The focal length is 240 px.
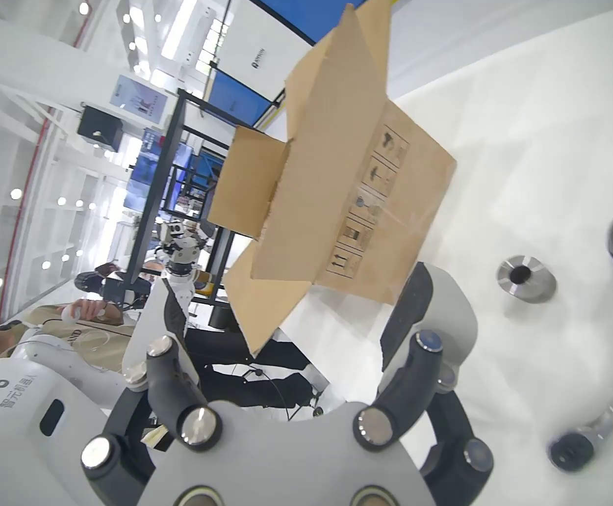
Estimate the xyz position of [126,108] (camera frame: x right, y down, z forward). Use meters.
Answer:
(-2.514, -1.997, 3.058)

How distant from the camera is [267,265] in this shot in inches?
8.97

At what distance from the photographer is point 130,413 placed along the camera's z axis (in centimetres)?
6.8

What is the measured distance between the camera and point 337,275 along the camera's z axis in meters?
0.318

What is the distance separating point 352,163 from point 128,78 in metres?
4.340

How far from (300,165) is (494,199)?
0.258 metres

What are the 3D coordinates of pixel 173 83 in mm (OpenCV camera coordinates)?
(-2665, -3341, 4433)

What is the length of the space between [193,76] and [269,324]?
5.898 metres

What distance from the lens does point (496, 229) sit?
0.289m

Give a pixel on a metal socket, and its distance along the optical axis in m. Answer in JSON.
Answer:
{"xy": [527, 279], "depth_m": 0.215}

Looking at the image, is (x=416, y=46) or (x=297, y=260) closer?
(x=297, y=260)

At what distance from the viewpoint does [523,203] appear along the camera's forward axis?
0.271 meters

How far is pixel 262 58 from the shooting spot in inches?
110.42

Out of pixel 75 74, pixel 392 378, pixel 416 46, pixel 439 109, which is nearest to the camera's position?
pixel 392 378

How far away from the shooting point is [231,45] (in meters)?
2.673

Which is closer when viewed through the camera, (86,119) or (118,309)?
(118,309)

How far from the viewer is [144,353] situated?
0.079 m

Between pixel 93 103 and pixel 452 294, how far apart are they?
4.503 meters
